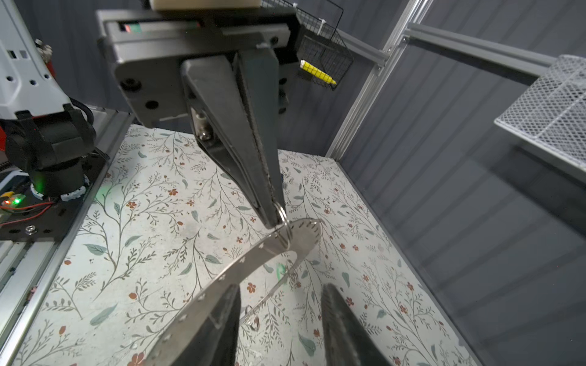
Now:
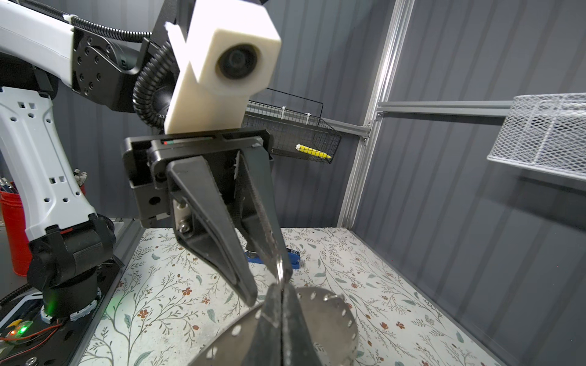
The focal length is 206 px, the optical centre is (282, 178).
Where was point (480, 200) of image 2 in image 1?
[467, 160]
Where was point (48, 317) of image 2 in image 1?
[40, 194]
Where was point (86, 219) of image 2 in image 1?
[61, 109]
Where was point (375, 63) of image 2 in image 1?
out of view
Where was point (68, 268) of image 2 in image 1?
[48, 156]
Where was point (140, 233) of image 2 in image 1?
[125, 127]
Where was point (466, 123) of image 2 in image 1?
[493, 74]
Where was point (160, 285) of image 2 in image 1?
[147, 182]
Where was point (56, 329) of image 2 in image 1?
[50, 206]
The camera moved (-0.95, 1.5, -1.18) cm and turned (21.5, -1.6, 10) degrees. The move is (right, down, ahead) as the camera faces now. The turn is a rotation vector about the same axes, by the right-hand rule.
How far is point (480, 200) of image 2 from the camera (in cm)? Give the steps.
In image 1: (467, 160)
Lens distortion: small
Without the rotation = (467, 160) rotated by (-21.5, 1.6, -10) degrees = (480, 205)
Parallax in y = 205 - 200 = 5 px, too small to triangulate
Depth by eye: about 48.0 cm
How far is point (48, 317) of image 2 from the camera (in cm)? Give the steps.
In image 1: (40, 194)
Lens distortion: small, but non-square pixels can throw off triangulation
Depth by eye: about 31.3 cm
